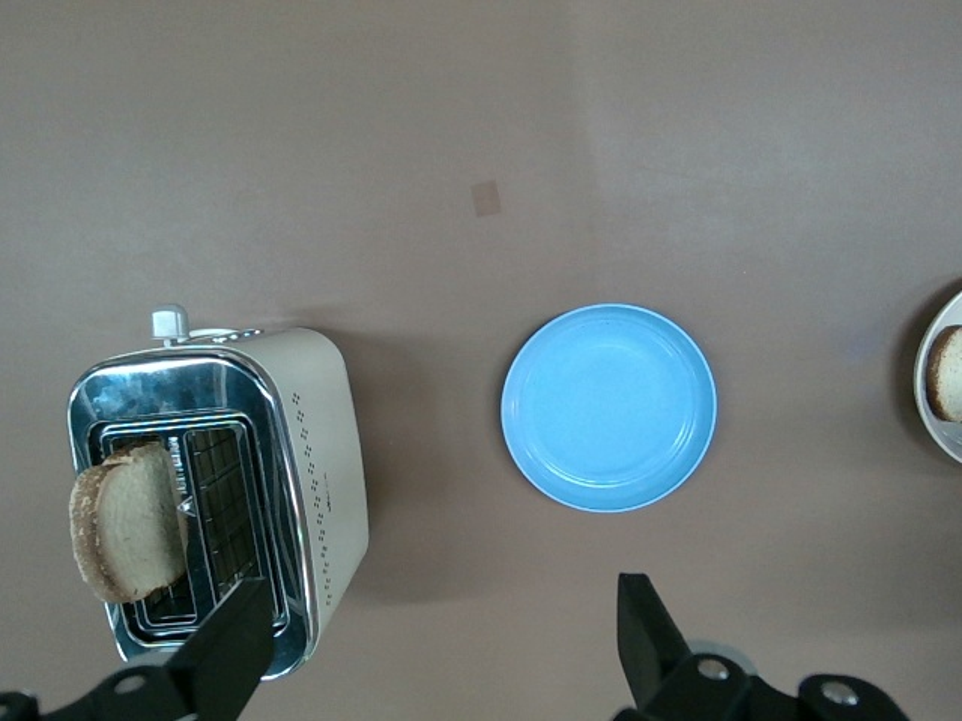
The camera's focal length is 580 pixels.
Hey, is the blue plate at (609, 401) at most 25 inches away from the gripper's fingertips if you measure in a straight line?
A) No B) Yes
B
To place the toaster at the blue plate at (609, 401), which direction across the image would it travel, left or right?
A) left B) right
B
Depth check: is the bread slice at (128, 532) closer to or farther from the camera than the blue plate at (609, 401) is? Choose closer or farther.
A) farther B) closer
B
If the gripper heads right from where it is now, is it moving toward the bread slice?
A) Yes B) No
B
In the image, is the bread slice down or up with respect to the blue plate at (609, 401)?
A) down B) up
A
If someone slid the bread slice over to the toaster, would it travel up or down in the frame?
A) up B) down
A
